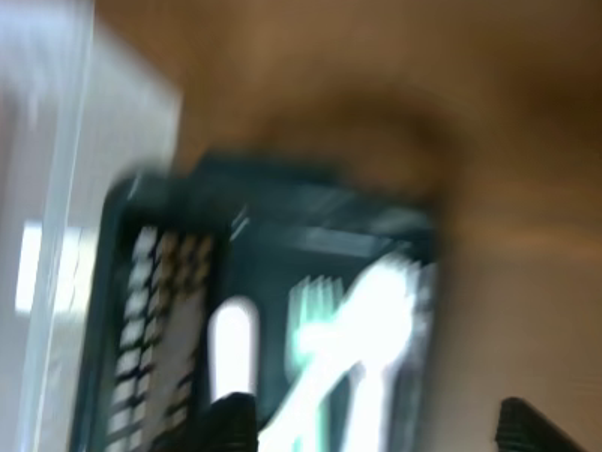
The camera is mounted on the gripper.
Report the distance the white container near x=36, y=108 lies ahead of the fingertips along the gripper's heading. Measured along the approach axis, the fingertips are short of the white container near x=36, y=108 by 212 mm.
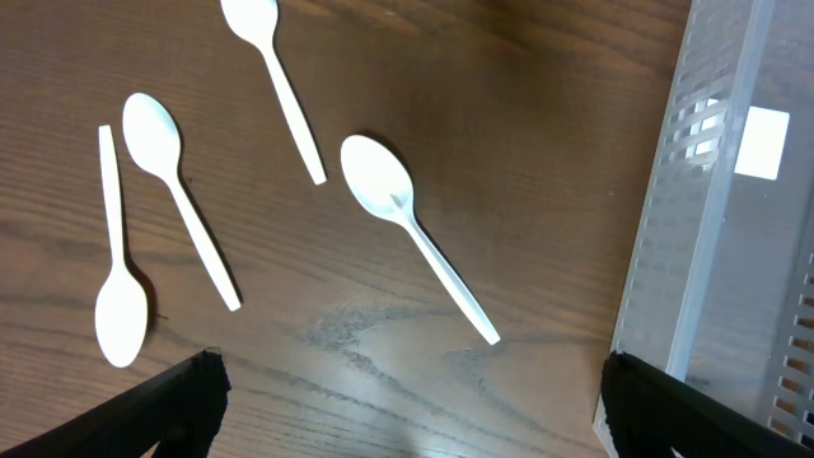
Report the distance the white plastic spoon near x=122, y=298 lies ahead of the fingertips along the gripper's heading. Measured along the approach axis, the fingertips are short of the white plastic spoon near x=122, y=298 by 162 mm.
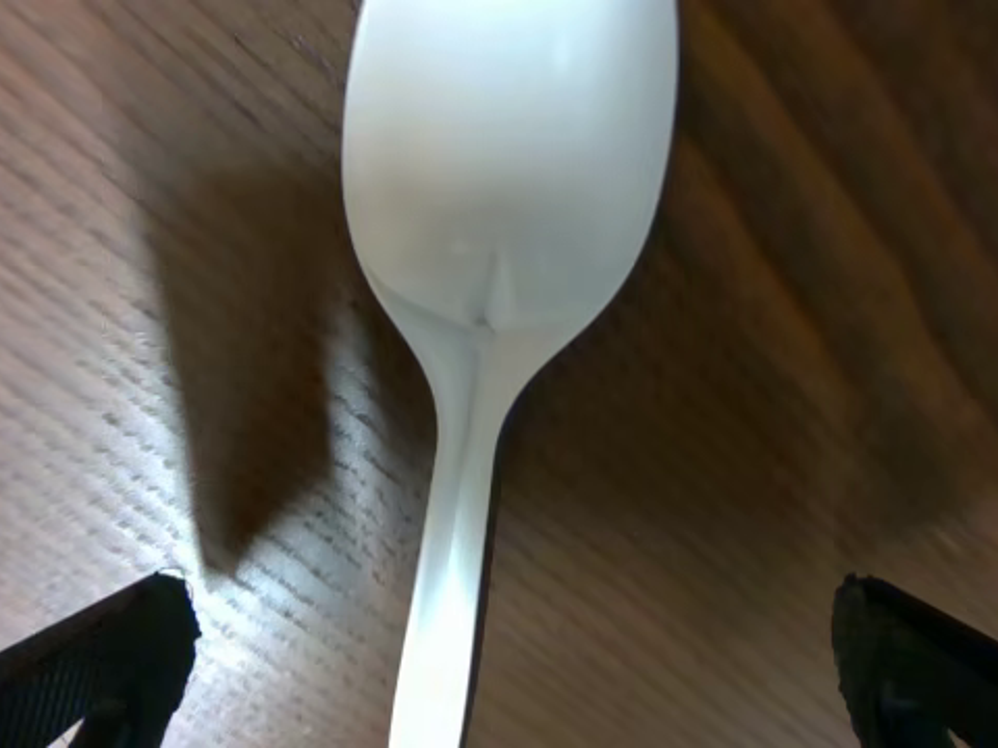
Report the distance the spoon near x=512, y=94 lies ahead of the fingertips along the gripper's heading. Measured along the approach axis, the fingertips are short of the spoon near x=512, y=94 by 13 mm.
